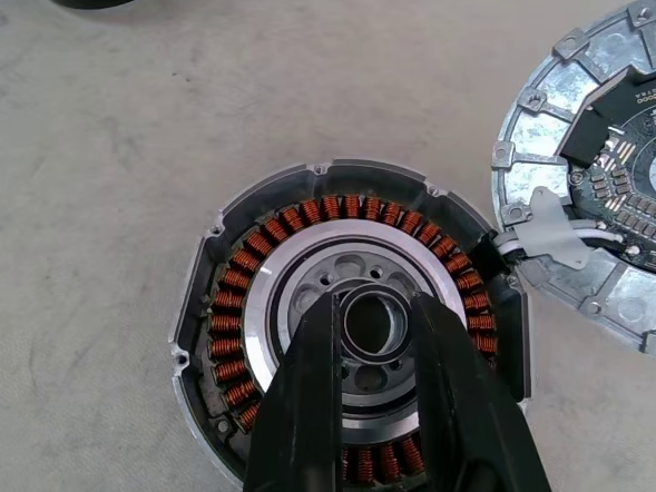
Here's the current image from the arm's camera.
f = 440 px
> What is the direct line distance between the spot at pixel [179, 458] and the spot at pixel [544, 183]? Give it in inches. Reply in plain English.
The real-world distance between the spot at pixel [179, 458] and the spot at pixel [544, 183] is approximately 4.9 in.
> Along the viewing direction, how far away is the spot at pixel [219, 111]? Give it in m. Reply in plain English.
In this image, the depth of the spot at pixel [219, 111] is roughly 0.174 m.
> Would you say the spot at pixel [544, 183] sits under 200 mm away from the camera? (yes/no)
Yes
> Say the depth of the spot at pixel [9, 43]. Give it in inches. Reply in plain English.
Relative to the camera, the spot at pixel [9, 43] sits at a depth of 6.9 in.
